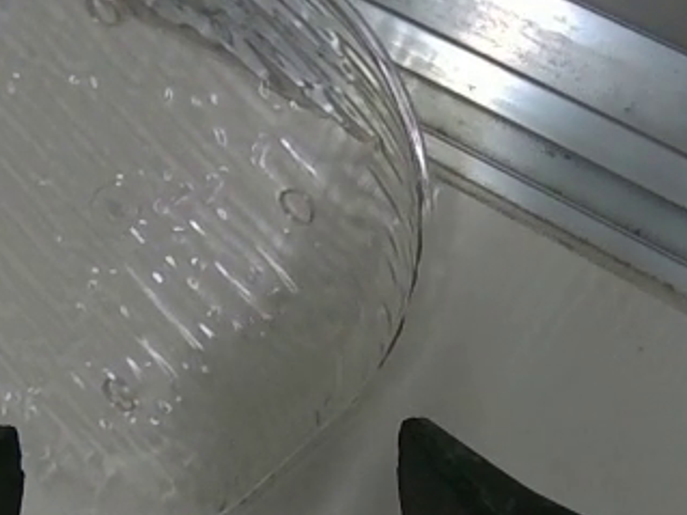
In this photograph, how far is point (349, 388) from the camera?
188 mm

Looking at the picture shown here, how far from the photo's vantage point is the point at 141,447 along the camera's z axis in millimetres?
203

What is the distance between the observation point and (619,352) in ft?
0.573

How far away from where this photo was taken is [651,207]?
0.576 ft

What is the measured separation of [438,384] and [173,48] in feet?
0.304

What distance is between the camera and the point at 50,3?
192 mm

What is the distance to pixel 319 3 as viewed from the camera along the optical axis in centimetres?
17.7

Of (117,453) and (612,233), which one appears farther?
(117,453)

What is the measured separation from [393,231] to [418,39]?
3.8 cm

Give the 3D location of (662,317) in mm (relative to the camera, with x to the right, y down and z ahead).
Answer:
(61, 12, 172)

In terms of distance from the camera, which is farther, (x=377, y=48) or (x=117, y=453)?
(x=117, y=453)

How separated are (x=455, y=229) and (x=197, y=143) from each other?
2.33 inches

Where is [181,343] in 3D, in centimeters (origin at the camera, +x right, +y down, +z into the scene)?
(-3.8, 2.0, 19.6)

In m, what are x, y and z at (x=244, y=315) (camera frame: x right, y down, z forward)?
(-0.023, 0.013, 0.192)

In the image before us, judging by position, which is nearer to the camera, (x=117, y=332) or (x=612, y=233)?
(x=612, y=233)

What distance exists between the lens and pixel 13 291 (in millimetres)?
205

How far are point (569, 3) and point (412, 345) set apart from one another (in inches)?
2.88

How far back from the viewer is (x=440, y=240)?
180 millimetres

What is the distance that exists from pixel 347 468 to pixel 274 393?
2.4cm

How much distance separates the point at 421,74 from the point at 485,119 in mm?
16

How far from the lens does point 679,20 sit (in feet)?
0.541
